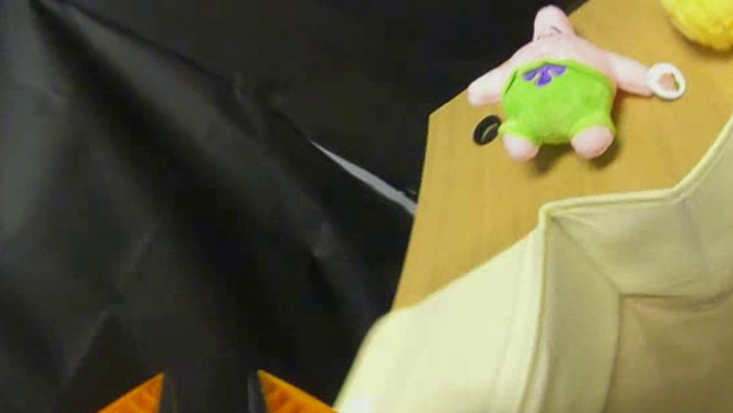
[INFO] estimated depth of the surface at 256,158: 89.7 cm.
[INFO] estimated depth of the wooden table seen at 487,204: 60.9 cm.
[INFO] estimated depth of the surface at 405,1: 71.2 cm.
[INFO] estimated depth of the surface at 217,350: 76.2 cm.
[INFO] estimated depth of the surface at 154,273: 72.7 cm.
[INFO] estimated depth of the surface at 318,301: 94.9 cm.
